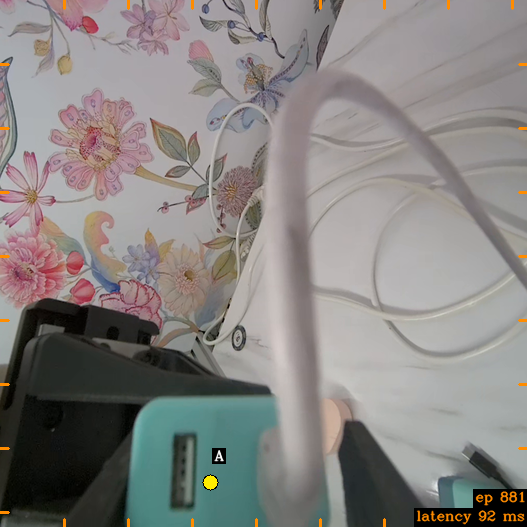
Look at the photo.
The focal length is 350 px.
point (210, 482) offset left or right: 6 mm to the left
